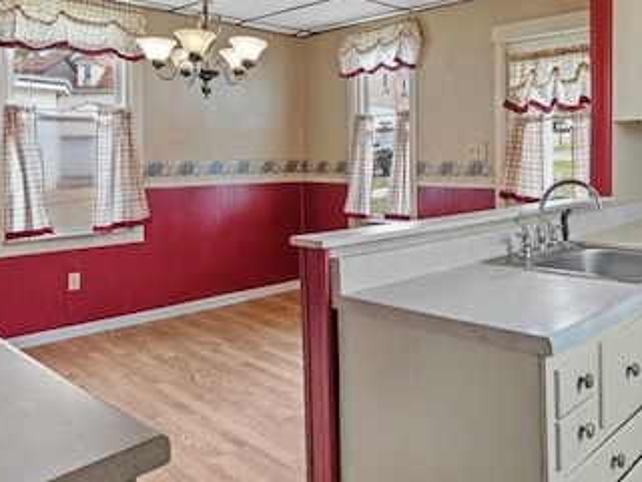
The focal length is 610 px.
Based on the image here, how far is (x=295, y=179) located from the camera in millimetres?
5592

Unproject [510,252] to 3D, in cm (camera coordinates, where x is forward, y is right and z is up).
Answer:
(216, 69, -4)

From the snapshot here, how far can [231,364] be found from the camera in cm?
375

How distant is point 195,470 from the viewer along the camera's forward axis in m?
2.57

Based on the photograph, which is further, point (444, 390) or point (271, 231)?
point (271, 231)

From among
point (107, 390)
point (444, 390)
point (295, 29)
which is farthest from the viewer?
point (295, 29)

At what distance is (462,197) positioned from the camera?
439cm

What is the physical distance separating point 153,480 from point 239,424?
51cm

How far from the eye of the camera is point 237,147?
16.8 ft

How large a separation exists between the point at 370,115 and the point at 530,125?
1.49 meters

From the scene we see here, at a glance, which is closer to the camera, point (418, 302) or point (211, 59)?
point (418, 302)

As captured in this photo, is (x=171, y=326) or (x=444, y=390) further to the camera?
(x=171, y=326)

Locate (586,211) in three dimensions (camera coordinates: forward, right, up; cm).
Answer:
(258, 118, 13)

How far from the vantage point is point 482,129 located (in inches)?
166

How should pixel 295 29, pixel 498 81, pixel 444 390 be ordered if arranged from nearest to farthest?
pixel 444 390, pixel 498 81, pixel 295 29

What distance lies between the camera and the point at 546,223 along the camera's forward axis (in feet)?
7.39

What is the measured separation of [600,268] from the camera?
2285mm

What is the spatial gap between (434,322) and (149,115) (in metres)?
3.66

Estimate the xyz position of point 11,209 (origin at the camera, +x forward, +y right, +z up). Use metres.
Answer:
(4.05, -1.90, 0.22)

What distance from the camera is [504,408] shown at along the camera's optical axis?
135 cm

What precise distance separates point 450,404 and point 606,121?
2068 millimetres

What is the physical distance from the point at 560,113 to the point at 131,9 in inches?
122

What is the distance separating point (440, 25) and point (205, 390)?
3.00 meters
